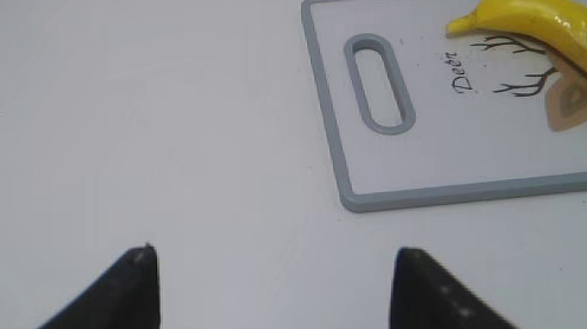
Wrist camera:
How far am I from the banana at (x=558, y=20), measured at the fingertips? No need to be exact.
Around 17 in
